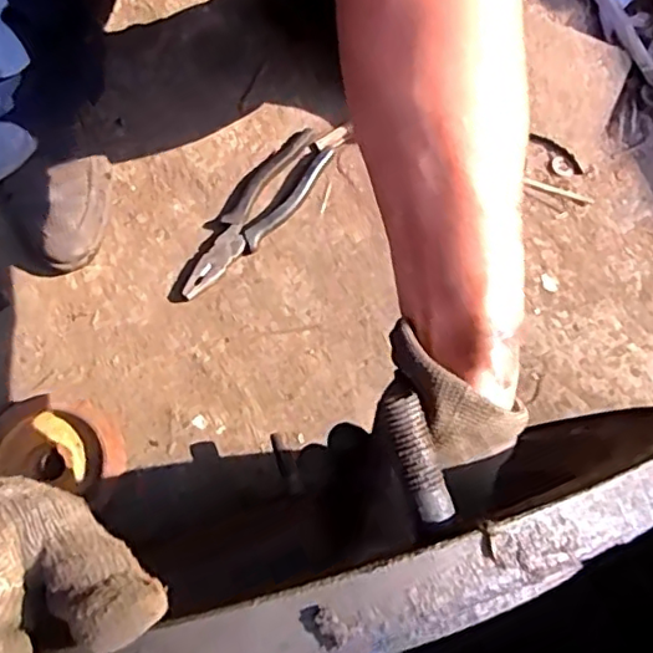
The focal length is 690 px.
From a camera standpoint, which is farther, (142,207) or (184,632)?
(142,207)

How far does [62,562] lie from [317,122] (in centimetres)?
53.9

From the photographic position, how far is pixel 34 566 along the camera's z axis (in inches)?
9.69

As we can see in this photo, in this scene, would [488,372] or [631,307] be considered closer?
[488,372]

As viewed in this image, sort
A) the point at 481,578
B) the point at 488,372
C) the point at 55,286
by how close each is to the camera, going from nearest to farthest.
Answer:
the point at 481,578
the point at 488,372
the point at 55,286

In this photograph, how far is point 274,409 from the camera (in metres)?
0.639

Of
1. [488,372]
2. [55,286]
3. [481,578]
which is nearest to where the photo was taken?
[481,578]

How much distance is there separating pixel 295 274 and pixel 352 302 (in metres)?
0.061

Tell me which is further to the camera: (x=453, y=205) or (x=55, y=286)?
(x=55, y=286)

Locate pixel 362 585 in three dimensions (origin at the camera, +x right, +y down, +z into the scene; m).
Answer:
(0.010, 0.077, 0.218)

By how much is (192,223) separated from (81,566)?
18.56 inches

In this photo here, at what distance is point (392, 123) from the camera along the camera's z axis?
345mm

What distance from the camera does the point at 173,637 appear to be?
0.225 m

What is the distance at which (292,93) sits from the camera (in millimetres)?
685

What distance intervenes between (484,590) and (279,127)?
0.548m

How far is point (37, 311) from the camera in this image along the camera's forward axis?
0.645 metres

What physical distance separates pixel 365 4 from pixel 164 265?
38.1 centimetres

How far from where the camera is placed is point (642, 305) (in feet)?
2.258

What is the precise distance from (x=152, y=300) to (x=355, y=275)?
19.6 cm

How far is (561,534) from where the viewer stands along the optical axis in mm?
232

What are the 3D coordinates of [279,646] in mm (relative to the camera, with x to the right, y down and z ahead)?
(-15, 95, 218)

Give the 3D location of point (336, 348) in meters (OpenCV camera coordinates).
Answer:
(0.009, 0.019, 0.657)

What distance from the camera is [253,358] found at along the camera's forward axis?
2.126 feet
